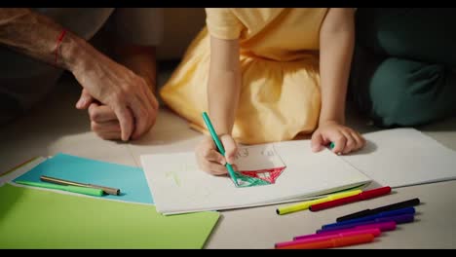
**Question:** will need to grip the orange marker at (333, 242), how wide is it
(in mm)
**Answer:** 10 mm

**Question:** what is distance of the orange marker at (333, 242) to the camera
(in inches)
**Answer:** 38.1 in

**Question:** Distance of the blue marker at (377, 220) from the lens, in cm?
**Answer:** 101.5 cm

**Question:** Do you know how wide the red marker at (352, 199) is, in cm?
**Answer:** 0.9 cm

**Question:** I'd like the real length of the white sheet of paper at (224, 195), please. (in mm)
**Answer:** 304 mm

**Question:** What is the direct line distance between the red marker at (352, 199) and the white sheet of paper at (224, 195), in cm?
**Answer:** 17.7 cm

